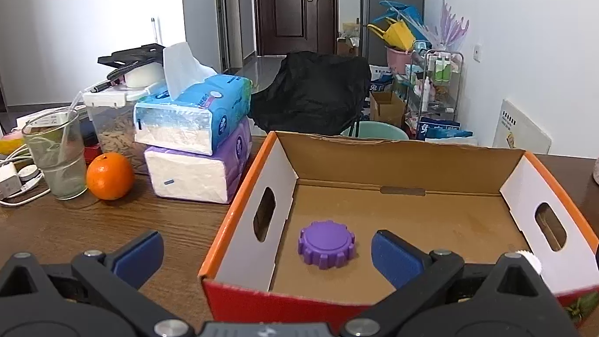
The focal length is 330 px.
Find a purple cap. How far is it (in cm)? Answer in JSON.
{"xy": [327, 243], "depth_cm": 28.4}
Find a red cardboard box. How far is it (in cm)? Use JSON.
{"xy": [482, 203], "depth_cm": 33.7}
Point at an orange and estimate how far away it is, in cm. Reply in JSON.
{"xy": [110, 173], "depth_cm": 36.3}
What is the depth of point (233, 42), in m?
3.676
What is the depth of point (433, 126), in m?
1.711
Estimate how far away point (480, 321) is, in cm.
5.3
